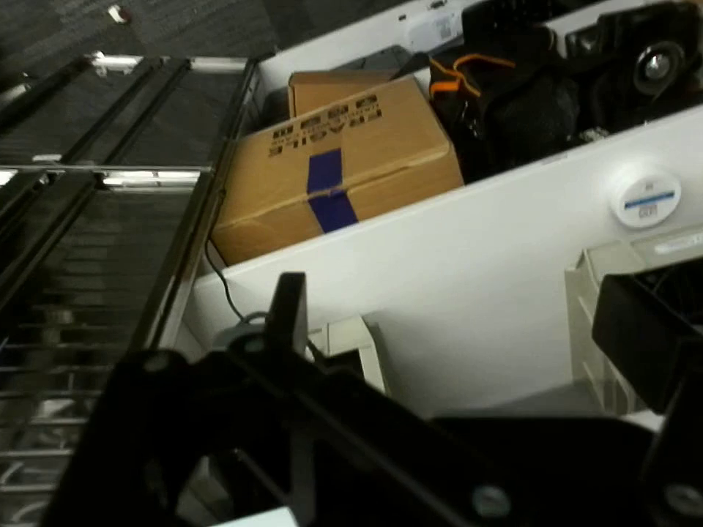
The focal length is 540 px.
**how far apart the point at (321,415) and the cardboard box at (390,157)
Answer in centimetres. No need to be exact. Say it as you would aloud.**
sixty-two centimetres

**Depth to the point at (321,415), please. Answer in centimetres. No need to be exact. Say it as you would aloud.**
nine centimetres

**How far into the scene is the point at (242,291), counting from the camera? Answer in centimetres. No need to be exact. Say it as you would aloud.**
sixty-two centimetres

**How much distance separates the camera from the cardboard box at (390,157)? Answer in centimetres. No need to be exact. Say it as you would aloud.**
sixty-eight centimetres

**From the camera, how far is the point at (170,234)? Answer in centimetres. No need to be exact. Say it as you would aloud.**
sixty-six centimetres

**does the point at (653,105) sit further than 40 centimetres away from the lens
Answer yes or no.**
yes

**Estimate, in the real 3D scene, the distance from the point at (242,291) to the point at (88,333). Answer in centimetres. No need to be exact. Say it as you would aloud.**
seventeen centimetres

